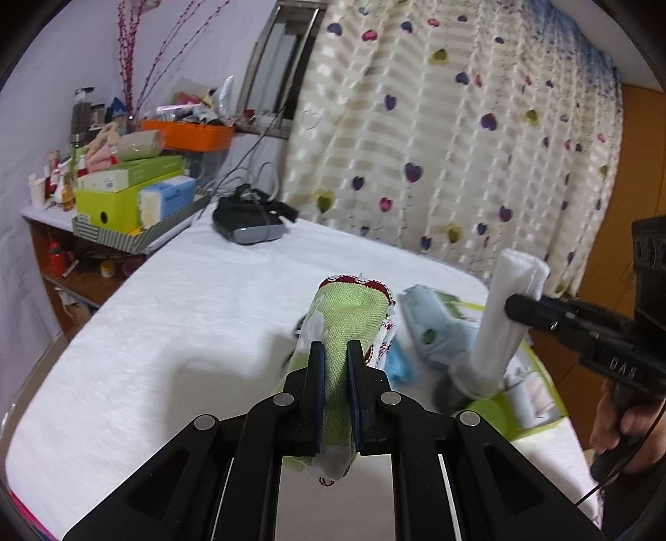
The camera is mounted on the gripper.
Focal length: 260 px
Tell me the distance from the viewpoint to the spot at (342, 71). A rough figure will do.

51 centimetres

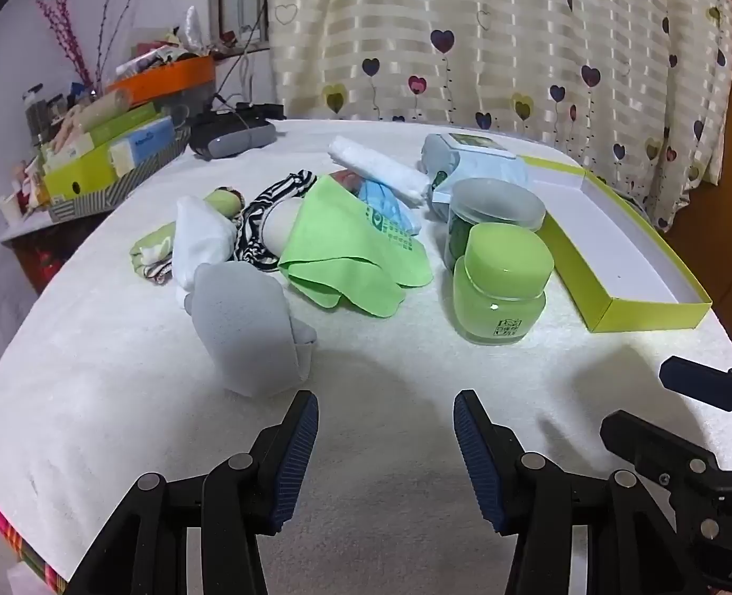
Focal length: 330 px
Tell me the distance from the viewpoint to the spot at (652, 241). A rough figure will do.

25 centimetres

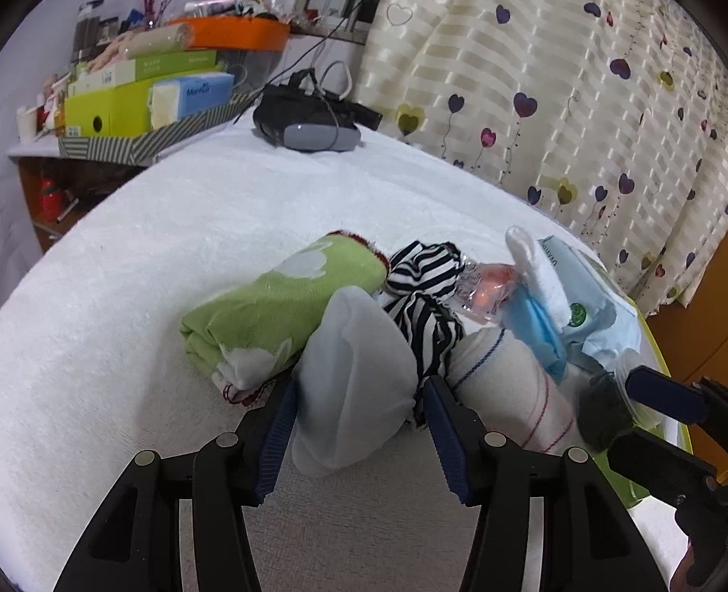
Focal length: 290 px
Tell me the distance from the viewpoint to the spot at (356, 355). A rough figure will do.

10 centimetres

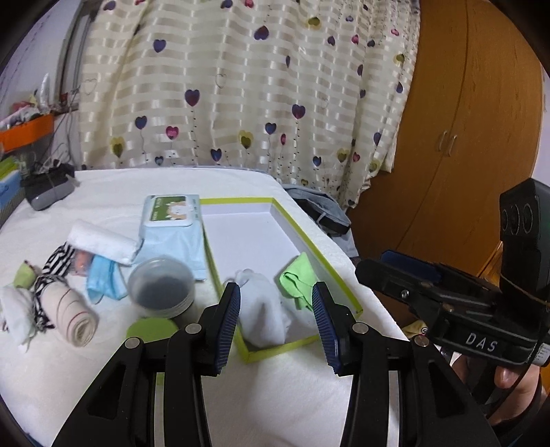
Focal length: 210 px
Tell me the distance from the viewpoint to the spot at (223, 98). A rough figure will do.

59 centimetres

